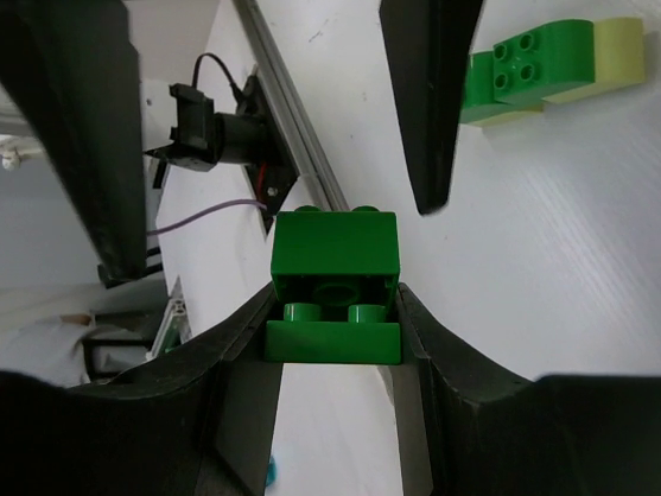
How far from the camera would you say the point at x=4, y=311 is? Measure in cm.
It's about 255.9 cm away.
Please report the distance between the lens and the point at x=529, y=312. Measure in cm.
Roughly 29.0 cm from the viewpoint.
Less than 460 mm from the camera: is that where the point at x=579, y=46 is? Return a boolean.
true
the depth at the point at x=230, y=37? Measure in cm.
About 70.0 cm from the camera.
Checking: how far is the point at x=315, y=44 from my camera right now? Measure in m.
0.507 m or so.
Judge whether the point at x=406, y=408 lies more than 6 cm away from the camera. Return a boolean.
true
